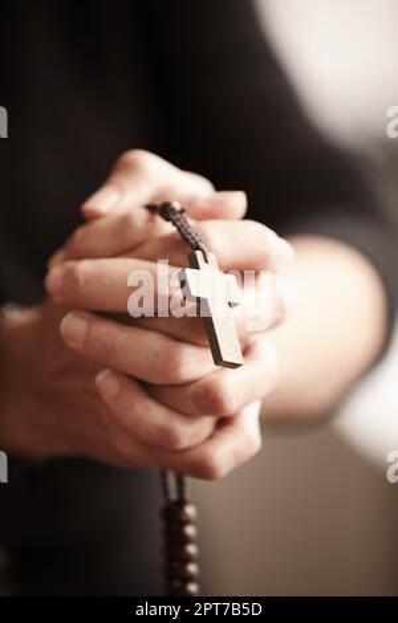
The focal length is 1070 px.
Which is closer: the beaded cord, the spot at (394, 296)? the beaded cord
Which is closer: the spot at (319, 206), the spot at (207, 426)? the spot at (207, 426)
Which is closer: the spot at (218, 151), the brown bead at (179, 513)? the brown bead at (179, 513)
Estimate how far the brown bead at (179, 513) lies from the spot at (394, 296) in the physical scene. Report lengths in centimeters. 14.8 cm
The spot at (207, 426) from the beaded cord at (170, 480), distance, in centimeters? 5.0 cm
